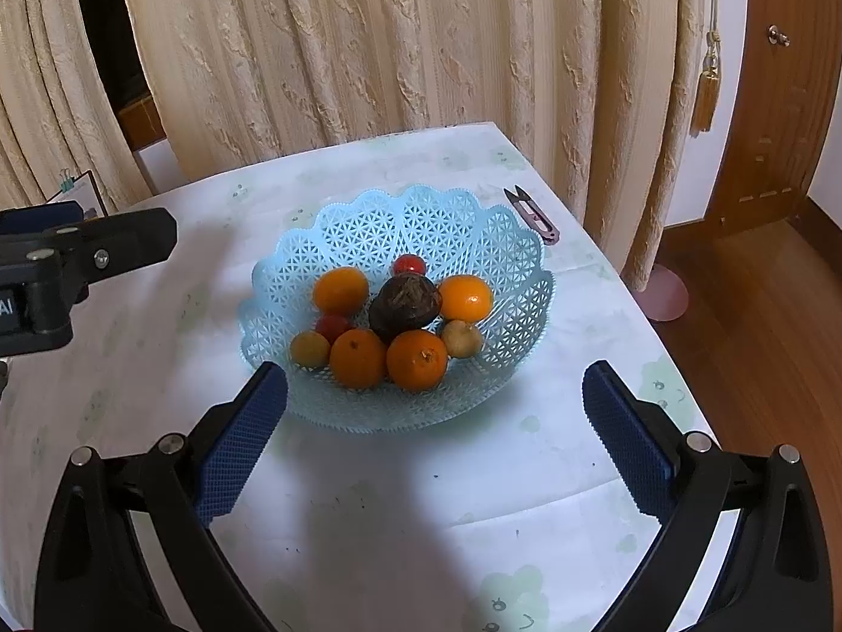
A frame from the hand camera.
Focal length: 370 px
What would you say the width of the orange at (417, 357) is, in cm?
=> approx. 3.8 cm
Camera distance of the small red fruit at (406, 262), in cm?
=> approx. 29.7 cm
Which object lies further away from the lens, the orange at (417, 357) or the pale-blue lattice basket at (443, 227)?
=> the pale-blue lattice basket
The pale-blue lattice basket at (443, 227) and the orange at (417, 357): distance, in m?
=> approx. 0.130 m
